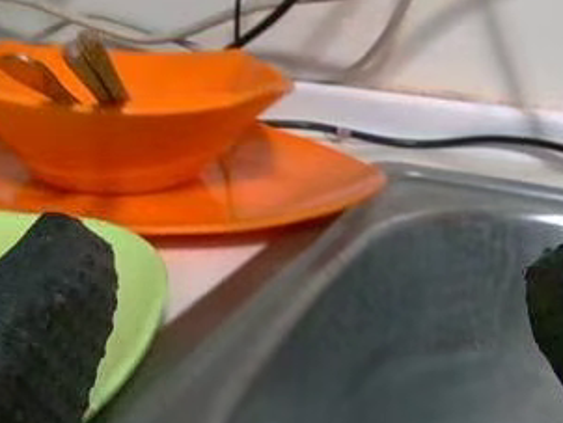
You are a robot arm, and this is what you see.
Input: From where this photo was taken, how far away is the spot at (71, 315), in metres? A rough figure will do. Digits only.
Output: 0.08
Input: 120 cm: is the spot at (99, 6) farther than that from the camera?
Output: No
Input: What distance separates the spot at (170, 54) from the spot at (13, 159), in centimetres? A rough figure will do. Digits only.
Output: 12
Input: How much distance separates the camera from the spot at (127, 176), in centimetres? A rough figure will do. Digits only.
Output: 36
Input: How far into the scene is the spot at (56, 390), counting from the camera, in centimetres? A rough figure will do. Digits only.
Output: 8
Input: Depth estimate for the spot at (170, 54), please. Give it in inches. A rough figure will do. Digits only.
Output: 19
